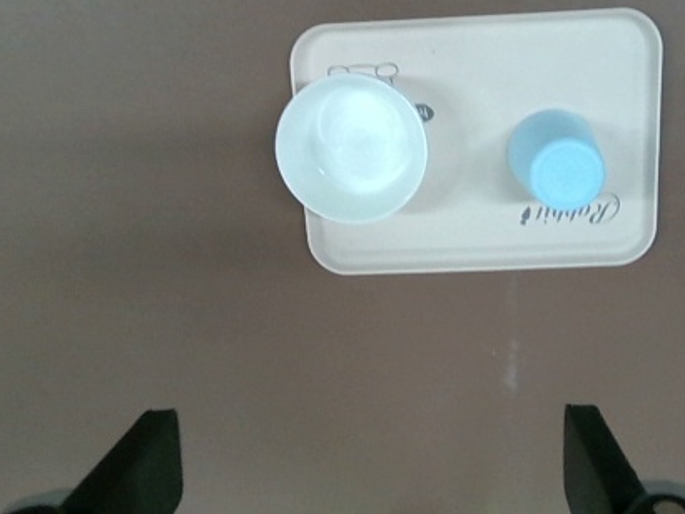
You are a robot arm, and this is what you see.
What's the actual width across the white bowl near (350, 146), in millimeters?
119
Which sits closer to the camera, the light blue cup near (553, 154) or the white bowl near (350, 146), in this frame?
light blue cup
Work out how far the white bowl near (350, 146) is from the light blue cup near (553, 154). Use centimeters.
17.5
